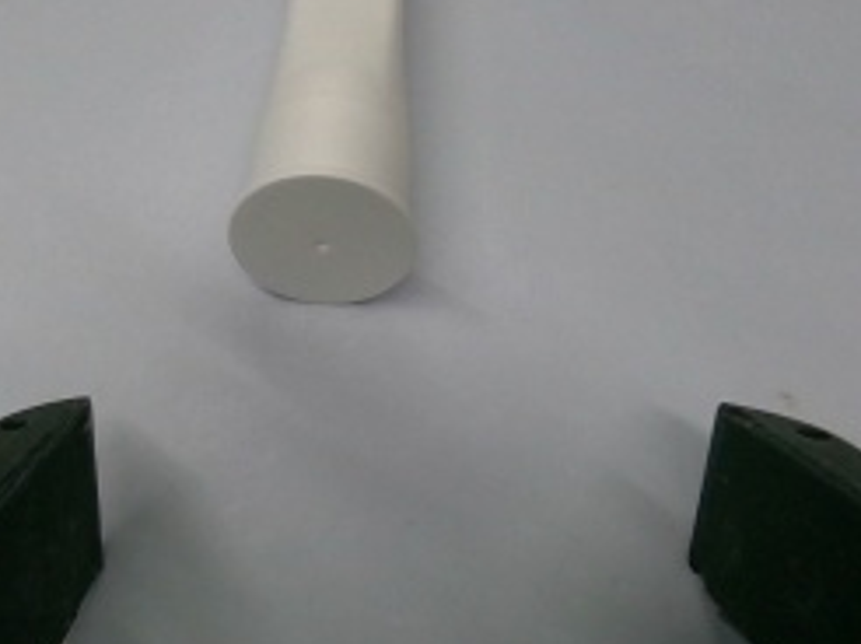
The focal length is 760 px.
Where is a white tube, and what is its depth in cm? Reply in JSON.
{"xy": [320, 225], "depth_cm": 10.4}
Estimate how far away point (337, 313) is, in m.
0.120
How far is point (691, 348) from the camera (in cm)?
11.7
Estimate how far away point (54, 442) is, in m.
0.075
